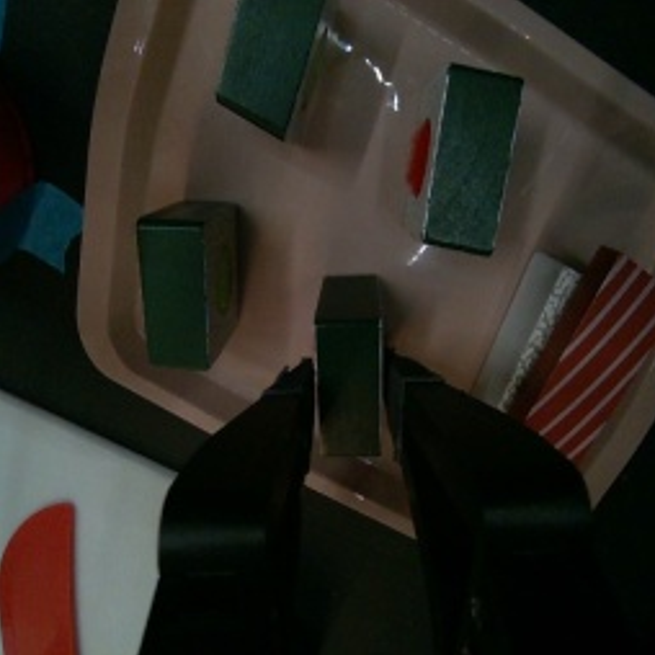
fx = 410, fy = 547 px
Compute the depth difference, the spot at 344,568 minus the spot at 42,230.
With the spot at 42,230 set to zero depth, the spot at 344,568 sits at 3 cm.

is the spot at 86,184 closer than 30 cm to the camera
Yes

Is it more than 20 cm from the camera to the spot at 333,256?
No

